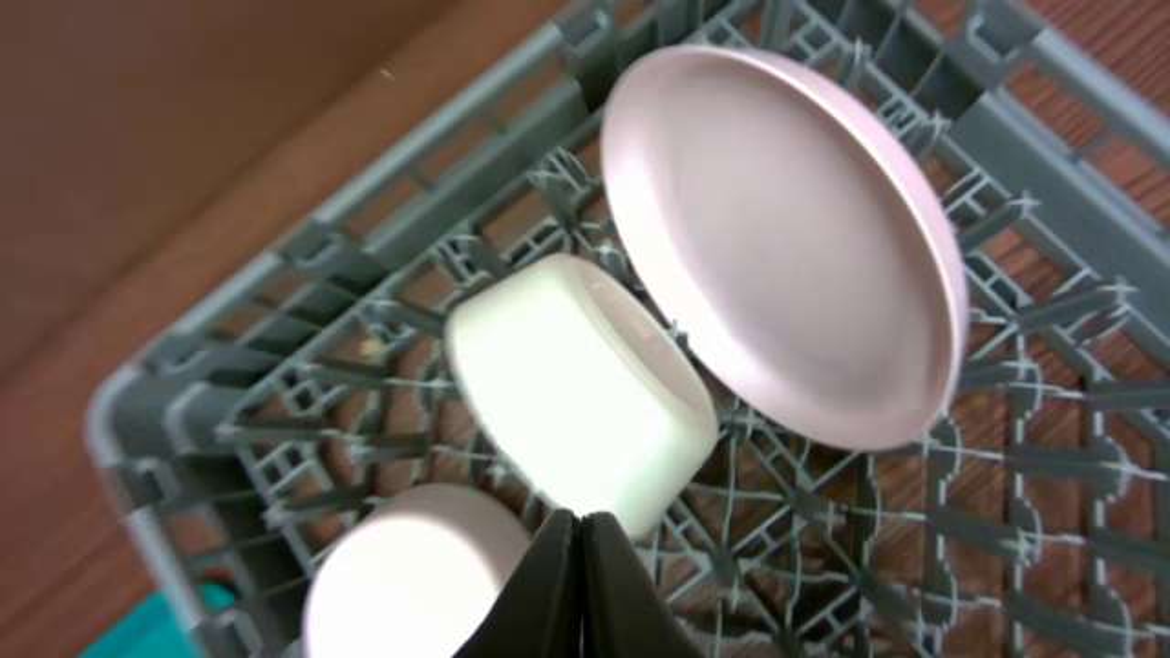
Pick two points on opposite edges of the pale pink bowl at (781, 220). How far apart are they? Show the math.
Real size ≈ 16.6 cm
Edge pixels: (649, 55), (932, 423)
Apparent size = √((932 − 649)² + (423 − 55)²) = 464 px
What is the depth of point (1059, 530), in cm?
30.2
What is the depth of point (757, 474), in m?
0.330
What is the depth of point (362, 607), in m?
0.273
